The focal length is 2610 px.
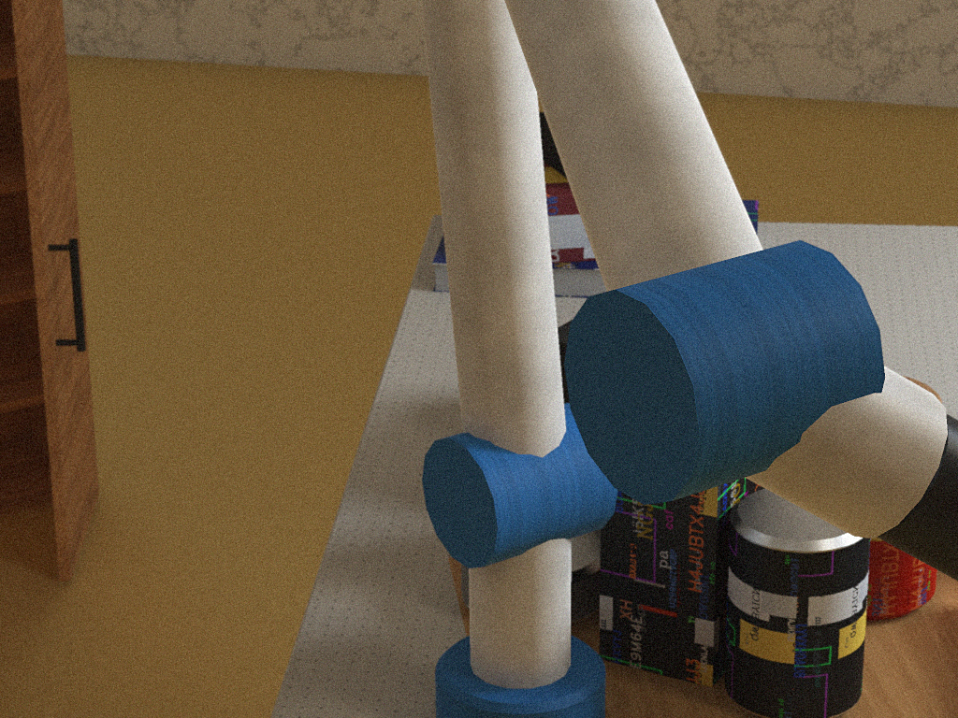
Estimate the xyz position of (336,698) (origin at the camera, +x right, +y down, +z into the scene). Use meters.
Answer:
(-0.078, 0.185, 1.419)

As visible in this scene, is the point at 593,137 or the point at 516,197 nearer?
the point at 593,137

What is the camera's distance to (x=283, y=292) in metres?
4.151

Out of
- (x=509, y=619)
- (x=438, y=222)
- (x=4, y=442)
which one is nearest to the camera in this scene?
(x=509, y=619)

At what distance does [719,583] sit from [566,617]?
0.097 m

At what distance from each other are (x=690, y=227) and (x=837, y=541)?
536 mm

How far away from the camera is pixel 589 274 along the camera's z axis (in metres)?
1.950

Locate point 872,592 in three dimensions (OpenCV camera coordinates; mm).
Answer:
(223, 132, 1479)

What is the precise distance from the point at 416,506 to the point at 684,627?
0.269 meters

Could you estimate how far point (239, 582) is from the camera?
3247mm

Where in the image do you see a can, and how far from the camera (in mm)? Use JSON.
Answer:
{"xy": [793, 611], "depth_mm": 1357}

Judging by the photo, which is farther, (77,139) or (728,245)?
(77,139)

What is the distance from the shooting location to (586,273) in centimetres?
195.0

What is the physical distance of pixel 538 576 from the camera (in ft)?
4.375

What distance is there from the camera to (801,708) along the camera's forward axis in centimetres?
137.9

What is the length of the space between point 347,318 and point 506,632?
8.919 ft

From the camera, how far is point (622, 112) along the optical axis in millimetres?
895

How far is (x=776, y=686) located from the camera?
1377 millimetres
